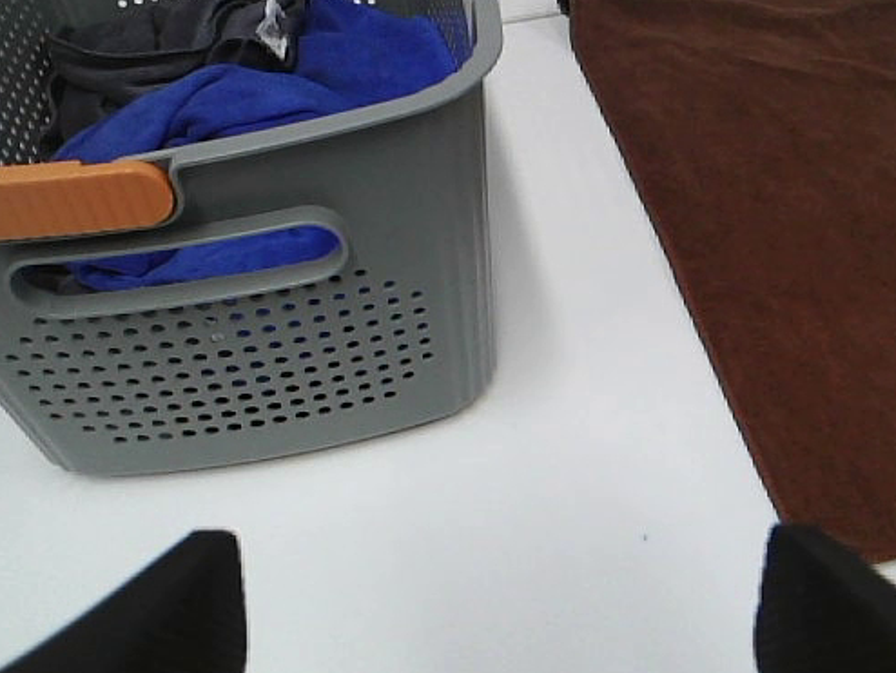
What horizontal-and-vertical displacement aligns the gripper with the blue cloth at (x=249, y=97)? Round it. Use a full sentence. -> To center the blue cloth at (x=249, y=97) on the tool axis, the gripper moves 13cm to the left and 3cm up.
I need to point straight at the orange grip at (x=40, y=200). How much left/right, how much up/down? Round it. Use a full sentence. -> For the TCP to aim directly at the orange grip at (x=40, y=200), the required in-plane correction is 14cm to the left and 2cm up.
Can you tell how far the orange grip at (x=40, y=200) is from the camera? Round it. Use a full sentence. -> From where the picture was taken, the orange grip at (x=40, y=200) is about 29cm away.
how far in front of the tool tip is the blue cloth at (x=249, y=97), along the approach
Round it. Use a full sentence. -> For the fingertips to be even with the blue cloth at (x=249, y=97), the arm must advance 41cm.
